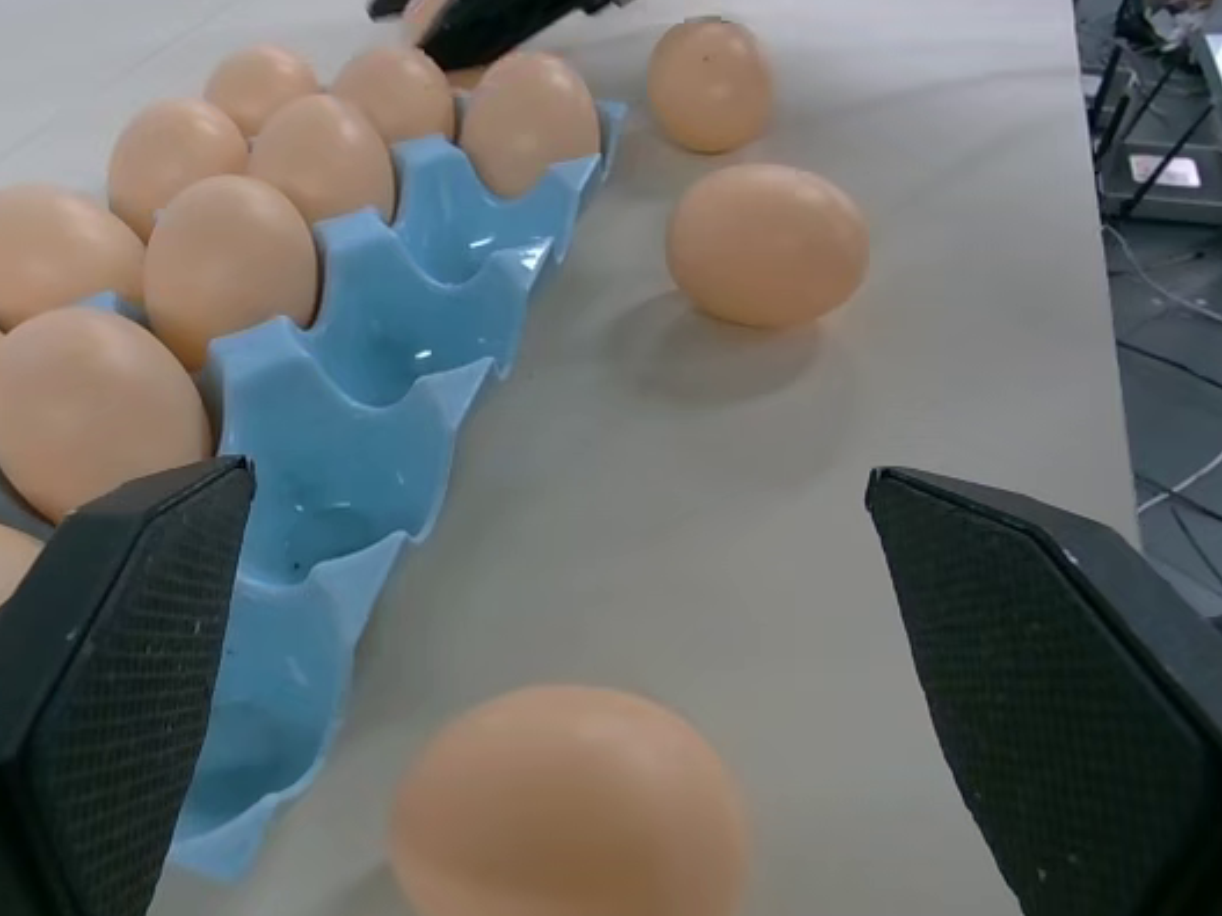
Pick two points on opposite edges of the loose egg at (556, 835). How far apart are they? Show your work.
Real span ≈ 4.7 cm
Opposite edges: (390, 835), (745, 835)
Span in the image = 745 − 390 = 355 px
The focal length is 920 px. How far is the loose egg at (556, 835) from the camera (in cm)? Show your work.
Depth = focal length × real span / span in the image = 920 × 4.7 / 355 = 12.2 cm
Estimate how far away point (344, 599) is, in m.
0.14
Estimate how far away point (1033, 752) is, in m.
0.07
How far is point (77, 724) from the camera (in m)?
0.06
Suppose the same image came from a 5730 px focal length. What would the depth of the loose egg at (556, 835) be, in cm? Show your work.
Depth = focal length × real span / span in the image = 5730 × 4.7 / 355 = 75.9 cm
